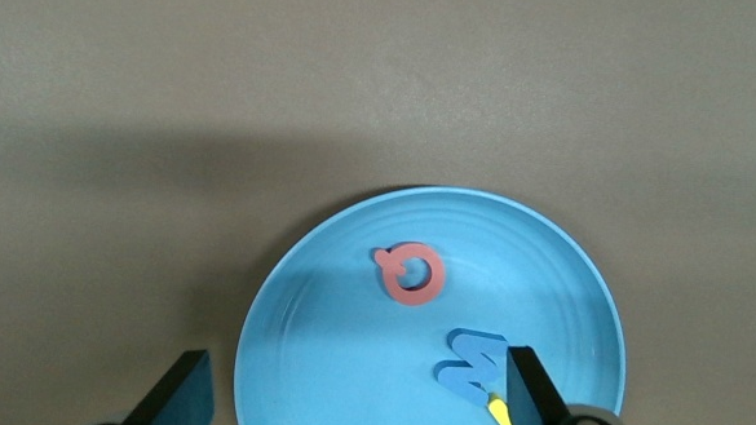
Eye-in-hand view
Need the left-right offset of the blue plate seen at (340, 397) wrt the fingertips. Left: 16 millimeters
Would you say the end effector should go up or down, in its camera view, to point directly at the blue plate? Down
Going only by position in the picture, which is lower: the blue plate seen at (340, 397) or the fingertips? The blue plate seen at (340, 397)
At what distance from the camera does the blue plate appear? 262 millimeters
